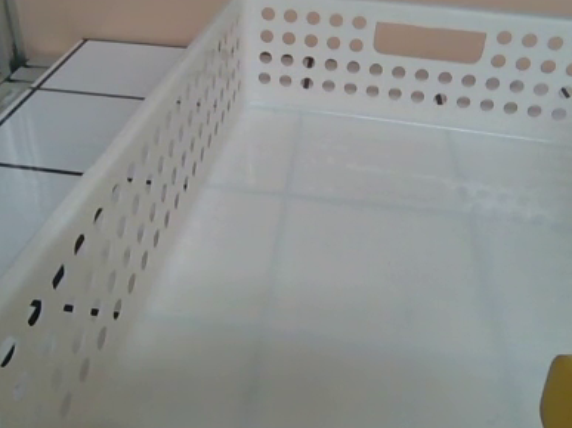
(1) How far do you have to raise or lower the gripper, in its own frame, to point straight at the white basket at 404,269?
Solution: Down: 9.5 centimetres.
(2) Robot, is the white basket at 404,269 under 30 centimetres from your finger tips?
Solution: Yes.
